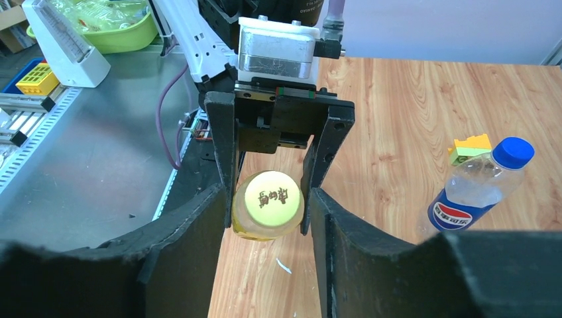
The point at (138,131) has a depth from the camera of 25.2 in.
The estimated depth of the point at (75,71) from the camera is 27.6 in.
As far as I can tell, the point at (376,121) is 24.3 in from the camera.
The camera sees the point at (457,183) at a depth of 13.5 in.
The estimated depth of the point at (509,28) from the camera is 26.0 in.
The 3D distance between the point at (509,28) and the point at (75,71) comes to 41.4 in.
